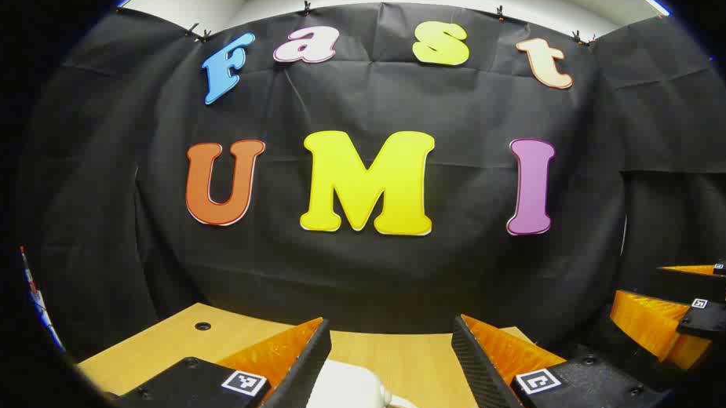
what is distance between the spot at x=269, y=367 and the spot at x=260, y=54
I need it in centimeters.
96.4 cm

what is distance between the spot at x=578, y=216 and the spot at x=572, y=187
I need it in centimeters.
10.1 cm

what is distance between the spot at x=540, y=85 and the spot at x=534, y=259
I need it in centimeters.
61.5 cm

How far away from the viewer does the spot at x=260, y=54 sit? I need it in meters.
I'd estimate 0.678 m.

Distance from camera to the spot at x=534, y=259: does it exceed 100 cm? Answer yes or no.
No

